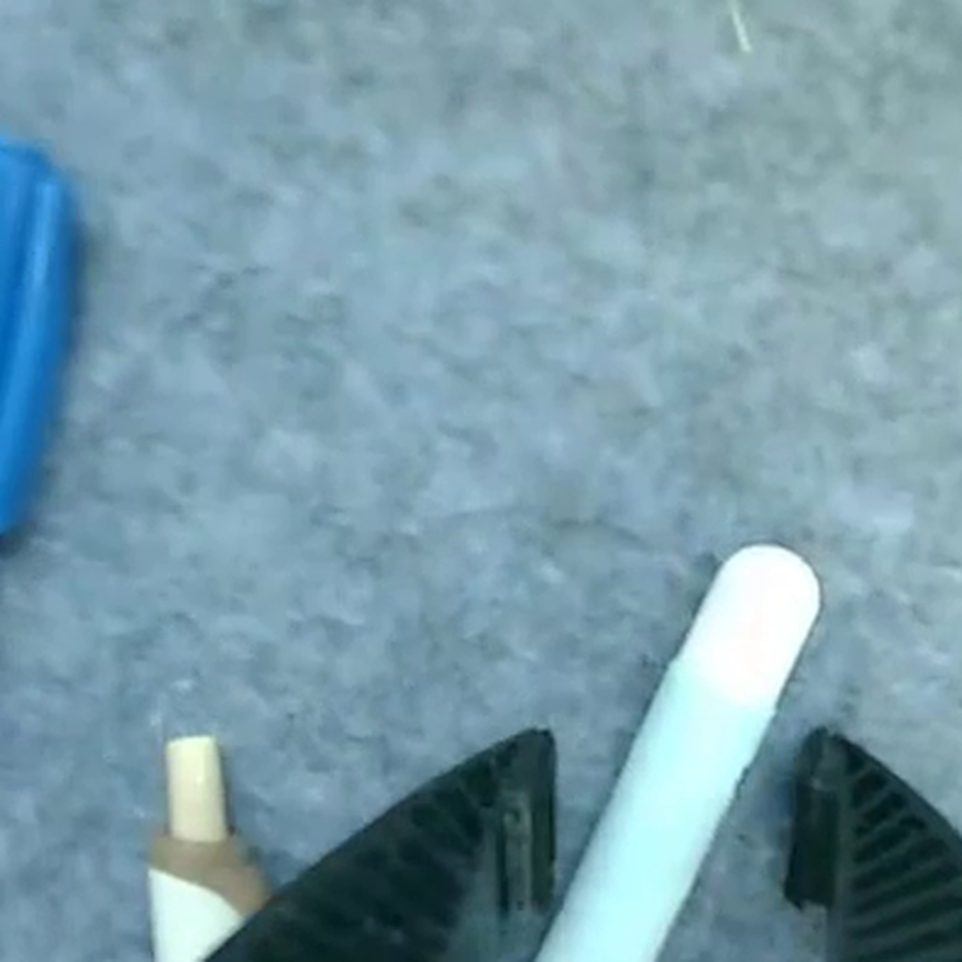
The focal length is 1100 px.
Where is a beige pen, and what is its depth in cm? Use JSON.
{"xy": [203, 882], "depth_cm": 12.2}
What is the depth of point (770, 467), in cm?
11.9
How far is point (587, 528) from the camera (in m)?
0.12
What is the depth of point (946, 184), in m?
0.12
